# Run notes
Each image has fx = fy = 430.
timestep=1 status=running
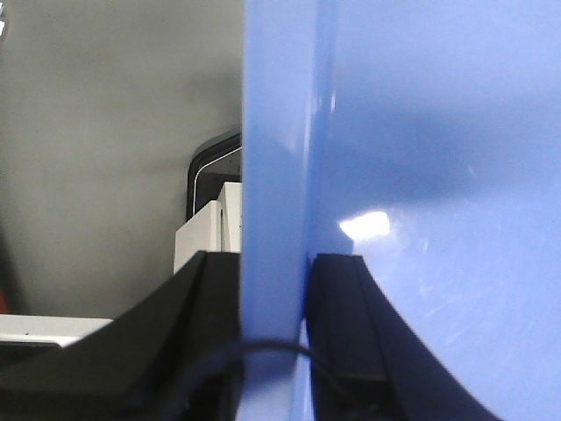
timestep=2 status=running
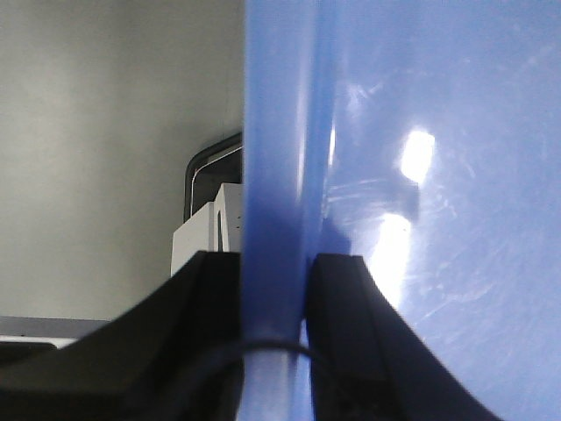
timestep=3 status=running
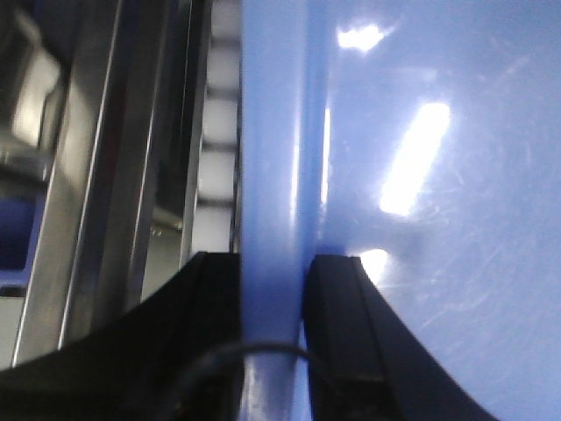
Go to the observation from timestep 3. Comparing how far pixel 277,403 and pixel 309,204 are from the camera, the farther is pixel 309,204.
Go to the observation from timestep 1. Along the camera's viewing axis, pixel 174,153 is 101.9 centimetres out.
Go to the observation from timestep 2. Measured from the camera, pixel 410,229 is 14.3 centimetres away.
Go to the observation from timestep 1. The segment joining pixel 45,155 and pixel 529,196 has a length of 103.9 centimetres.
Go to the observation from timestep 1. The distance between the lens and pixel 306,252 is 9.8 centimetres.
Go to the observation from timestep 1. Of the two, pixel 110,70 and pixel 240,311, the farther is pixel 110,70.
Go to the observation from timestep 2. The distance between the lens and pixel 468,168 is 13.7 centimetres.
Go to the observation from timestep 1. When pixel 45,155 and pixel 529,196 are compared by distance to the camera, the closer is pixel 529,196.
